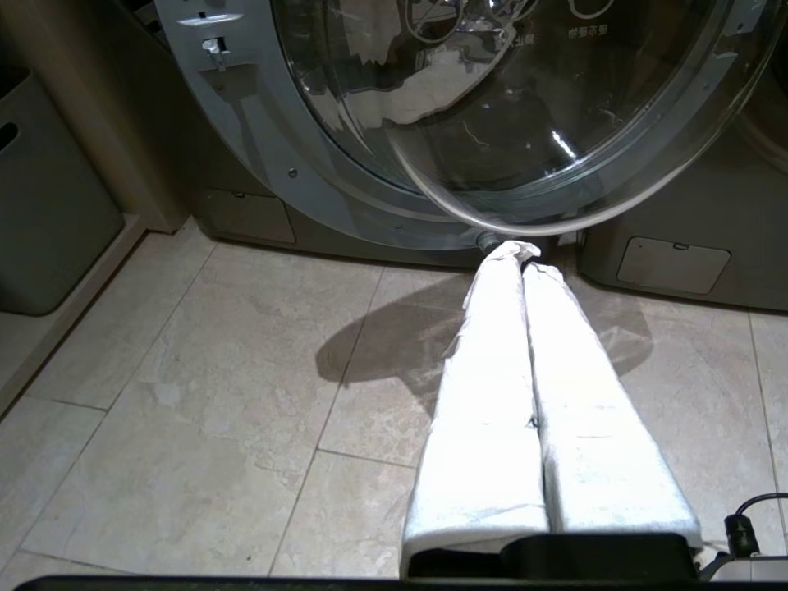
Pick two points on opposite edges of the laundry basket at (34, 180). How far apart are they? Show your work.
Physical size ≈ 37.8 cm
Opposite edges: (34, 78), (34, 314)
Size in pixels = 314 - 78 = 236 px
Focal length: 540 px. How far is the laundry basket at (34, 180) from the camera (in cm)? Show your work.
Depth = focal length * physical size / size in pixels = 540 * 37.8 / 236 = 86.5 cm
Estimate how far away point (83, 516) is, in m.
0.752
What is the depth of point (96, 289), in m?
0.990
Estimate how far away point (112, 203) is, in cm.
100.7
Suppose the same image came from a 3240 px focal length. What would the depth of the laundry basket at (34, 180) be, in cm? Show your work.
Depth = focal length * physical size / size in pixels = 3240 * 37.8 / 236 = 518.9 cm
